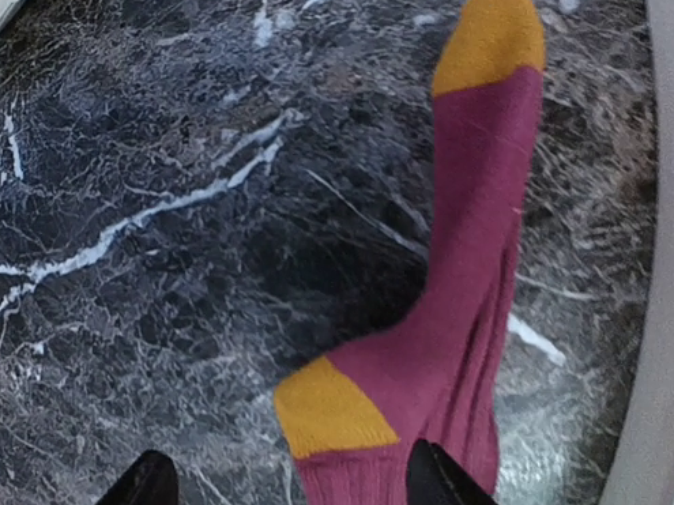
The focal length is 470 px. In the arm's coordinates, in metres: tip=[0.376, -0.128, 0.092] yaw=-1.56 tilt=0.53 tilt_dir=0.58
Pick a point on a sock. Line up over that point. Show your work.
Sock: at (411, 381)
Where the gripper would land: (345, 382)
Error right in the image ≈ 0.022 m
Error up in the image ≈ 0.003 m
Image right, in the arm's axes = (cos(yaw), sin(yaw)) = (cos(-1.56), sin(-1.56)) = (0.011, -1.000)
Image up, in the arm's axes = (-sin(yaw), cos(yaw)) = (1.000, 0.011)
Move = error right × image right + error up × image up = 0.022 × (0.011, -1.000) + 0.003 × (1.000, 0.011) = (0.003, -0.022) m
Goal = tip + move = (0.376, -0.128) + (0.003, -0.022) = (0.379, -0.150) m
Length of the move = √(0.003² + (-0.022)²) = 0.022 m
Lined up before the move (within 0.02 m)? 0.022 ≥ 0.02, so no
